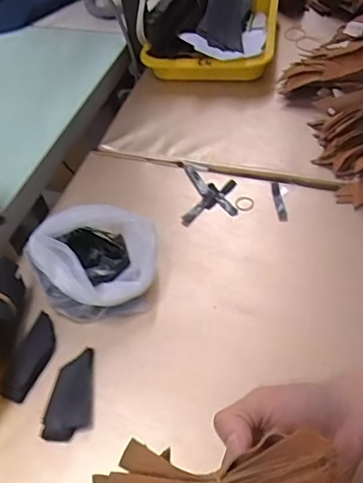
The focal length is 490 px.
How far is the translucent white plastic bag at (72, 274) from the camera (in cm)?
49.4
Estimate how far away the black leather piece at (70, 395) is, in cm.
43.3
